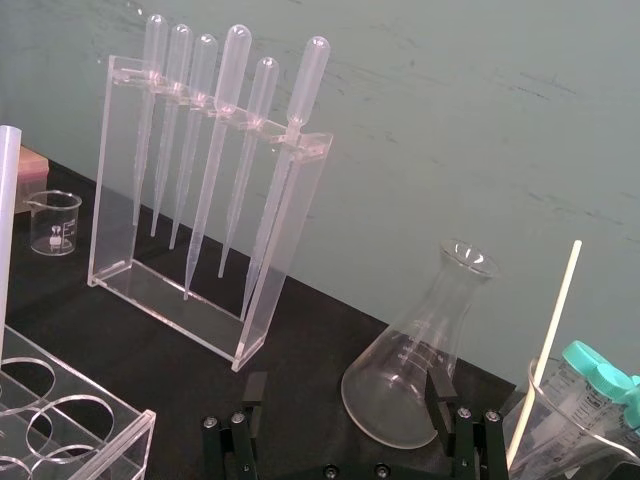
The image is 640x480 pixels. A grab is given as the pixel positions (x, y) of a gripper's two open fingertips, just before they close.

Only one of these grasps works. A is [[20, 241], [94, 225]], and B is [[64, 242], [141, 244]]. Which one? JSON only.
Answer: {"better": "A", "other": "finger_hits_object"}

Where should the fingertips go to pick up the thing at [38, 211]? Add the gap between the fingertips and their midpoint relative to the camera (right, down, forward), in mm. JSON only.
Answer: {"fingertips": [[8, 227], [92, 230]], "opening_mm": 63, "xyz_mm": [-247, -16, 356]}

